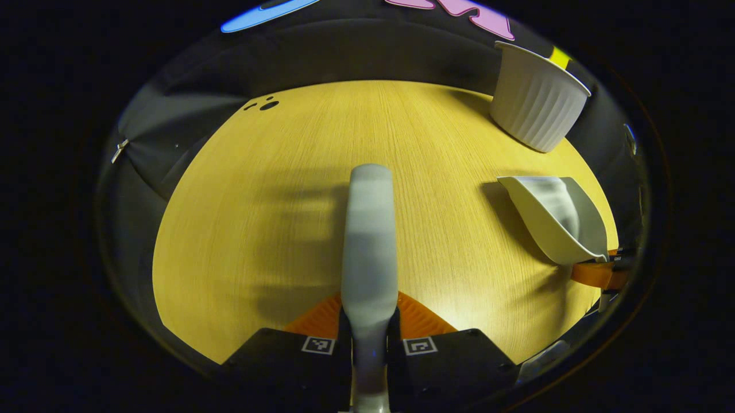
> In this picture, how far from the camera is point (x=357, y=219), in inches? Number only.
4.9
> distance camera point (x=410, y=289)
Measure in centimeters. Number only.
14.4
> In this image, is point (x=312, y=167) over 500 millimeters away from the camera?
no
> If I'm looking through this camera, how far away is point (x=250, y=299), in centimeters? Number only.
13.6
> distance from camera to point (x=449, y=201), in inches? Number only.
7.4
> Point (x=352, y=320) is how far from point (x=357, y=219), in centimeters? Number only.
7.5
